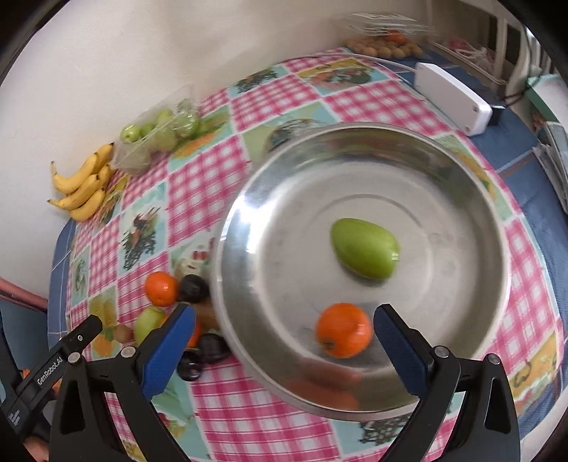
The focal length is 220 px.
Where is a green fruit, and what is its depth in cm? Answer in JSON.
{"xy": [364, 246], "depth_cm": 13.7}
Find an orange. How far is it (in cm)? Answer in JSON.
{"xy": [344, 329], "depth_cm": 12.1}
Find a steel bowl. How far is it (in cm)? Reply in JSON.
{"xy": [277, 268], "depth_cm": 18.5}
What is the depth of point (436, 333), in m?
0.124
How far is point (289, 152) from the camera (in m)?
0.186
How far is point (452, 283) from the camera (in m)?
0.133
